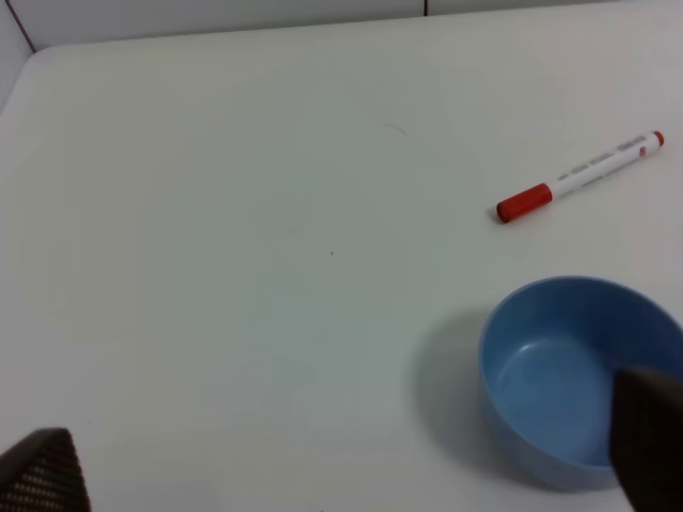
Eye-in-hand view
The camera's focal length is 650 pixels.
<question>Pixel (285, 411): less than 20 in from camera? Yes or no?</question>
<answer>yes</answer>
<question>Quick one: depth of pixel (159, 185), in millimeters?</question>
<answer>544 mm.</answer>
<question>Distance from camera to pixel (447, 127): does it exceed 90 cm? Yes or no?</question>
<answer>no</answer>
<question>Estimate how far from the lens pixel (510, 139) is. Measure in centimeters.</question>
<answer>Roughly 55.4 cm.</answer>
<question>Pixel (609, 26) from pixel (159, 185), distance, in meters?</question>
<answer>Best guess: 0.467 m.</answer>
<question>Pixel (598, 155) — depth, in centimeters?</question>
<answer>It's 53.6 cm away.</answer>
